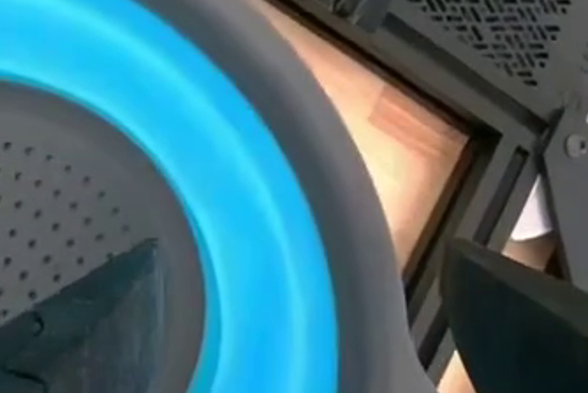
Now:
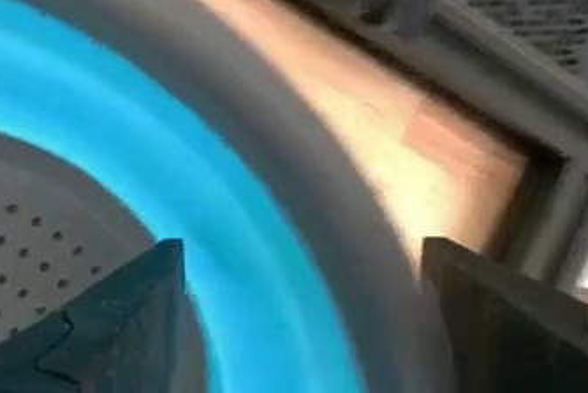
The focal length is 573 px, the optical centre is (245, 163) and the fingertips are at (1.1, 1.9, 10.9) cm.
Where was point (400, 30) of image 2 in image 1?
[363, 22]
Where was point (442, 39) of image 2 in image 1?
[400, 32]
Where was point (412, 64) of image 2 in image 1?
[375, 53]
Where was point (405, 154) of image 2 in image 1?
[371, 130]
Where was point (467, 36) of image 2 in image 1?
[425, 34]
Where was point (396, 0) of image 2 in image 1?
out of view
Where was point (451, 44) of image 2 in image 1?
[408, 37]
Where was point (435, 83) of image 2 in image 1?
[395, 71]
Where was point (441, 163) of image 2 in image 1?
[400, 139]
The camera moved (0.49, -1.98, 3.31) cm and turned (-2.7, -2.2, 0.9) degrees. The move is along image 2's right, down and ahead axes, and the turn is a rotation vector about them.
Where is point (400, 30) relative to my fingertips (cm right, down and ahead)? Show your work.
Match in image 1: (363, 22)
Lens distortion: small
With the camera's turn undone = (363, 22) rotated by (2.7, 2.2, -0.9) degrees = (385, -10)
Parallax in y = -10 − 30 = -40 px
Pixels from centre = -10 − 163 = -173 px
Depth = (focal length × move down − pixels from centre × move ahead) ÷ parallax = (573 × (-1.98) − (-173) × 3.31) ÷ (-40) = (-1134.54 − (-572.63)) ÷ (-40) = -561.91 ÷ (-40) = 14.0 cm
Right of the camera = (x − centre x) × depth ÷ focal length = (400 − 245) × 14.0 ÷ 573 = 3.8 cm
Down from the camera = (y − centre y) × depth ÷ focal length = (30 − 163) × 14.0 ÷ 573 = -3.2 cm
Offset = (right, down, depth) − fingertips = (3.8, -3.2, 14.0) − (1.1, 1.9, 10.9) = (2.7, -5.1, 3.1) cm
Is that point where the fingertips would close? no
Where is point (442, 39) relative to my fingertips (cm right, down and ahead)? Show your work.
Match in image 1: (400, 32)
Lens distortion: small
With the camera's turn undone = (400, 32) rotated by (2.7, 2.2, -0.9) degrees = (424, -1)
Parallax in y = -1 − 39 = -40 px
Pixels from centre = -1 − 163 = -164 px
Depth = (focal length × move down − pixels from centre × move ahead) ÷ parallax = (573 × (-1.98) − (-164) × 3.31) ÷ (-40) = (-1134.54 − (-542.84)) ÷ (-40) = -591.7 ÷ (-40) = 14.8 cm
Right of the camera = (x − centre x) × depth ÷ focal length = (442 − 245) × 14.8 ÷ 573 = 5.1 cm
Down from the camera = (y − centre y) × depth ÷ focal length = (39 − 163) × 14.8 ÷ 573 = -3.2 cm
Offset = (right, down, depth) − fingertips = (5.1, -3.2, 14.8) − (1.1, 1.9, 10.9) = (4.0, -5.1, 3.9) cm
Is that point where the fingertips would close? no
